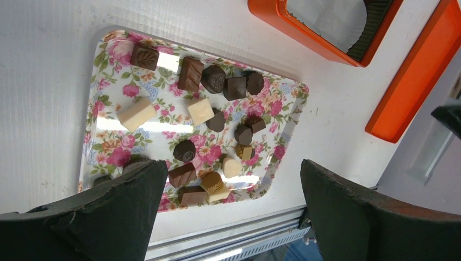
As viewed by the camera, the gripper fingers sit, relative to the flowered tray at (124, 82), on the right.
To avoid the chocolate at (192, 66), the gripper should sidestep right.
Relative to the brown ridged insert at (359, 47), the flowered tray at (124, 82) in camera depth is closer.
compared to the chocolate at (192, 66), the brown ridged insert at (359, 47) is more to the right in this shot.
